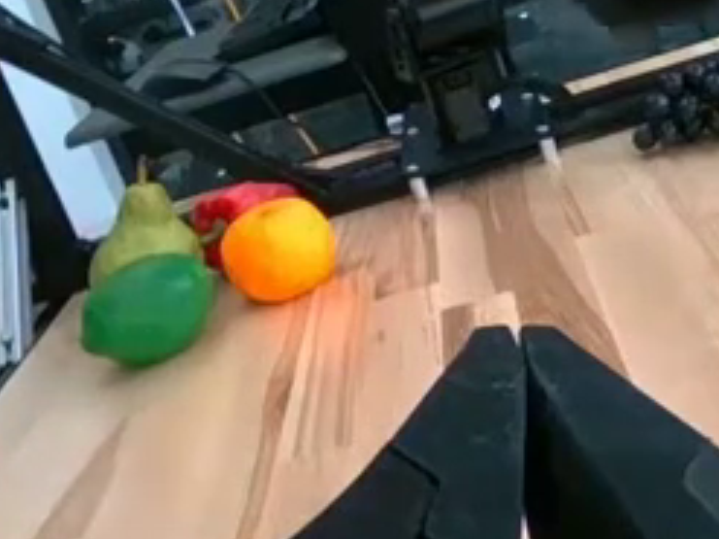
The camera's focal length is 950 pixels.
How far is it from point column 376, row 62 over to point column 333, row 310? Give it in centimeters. 56.0cm
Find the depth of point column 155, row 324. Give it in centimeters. 60.1cm
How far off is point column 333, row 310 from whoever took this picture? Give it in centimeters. 60.6cm
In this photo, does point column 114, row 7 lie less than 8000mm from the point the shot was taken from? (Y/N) Y
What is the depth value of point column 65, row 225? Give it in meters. 0.793m
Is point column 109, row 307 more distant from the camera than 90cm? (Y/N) N
